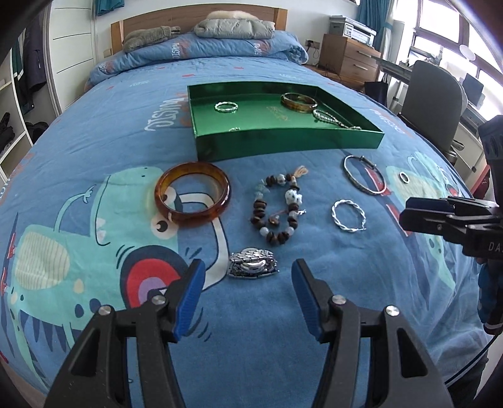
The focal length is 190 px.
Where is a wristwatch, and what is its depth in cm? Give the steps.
Pixel: (254, 264)
Opposite edges: (227, 267), (275, 260)
Size in the image = √((275 − 227)² + (267 − 260)²) = 49 px
Actual size ≈ 3.8 cm
Depth = focal length × actual size / size in the image = 190 × 3.8 / 49 = 14.7 cm
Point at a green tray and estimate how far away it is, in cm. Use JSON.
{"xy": [266, 114], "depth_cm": 29.5}
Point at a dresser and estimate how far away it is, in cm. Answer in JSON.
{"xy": [343, 62], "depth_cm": 121.9}
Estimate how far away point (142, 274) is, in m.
0.133
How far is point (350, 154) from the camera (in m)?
0.245
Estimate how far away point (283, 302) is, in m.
0.130
